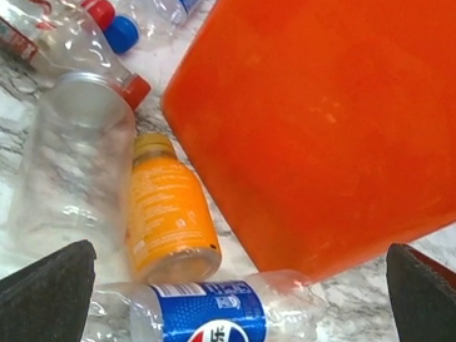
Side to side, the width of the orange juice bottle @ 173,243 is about fifty-four millimetres.
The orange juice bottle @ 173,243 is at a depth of three hundred twenty-nine millimetres.
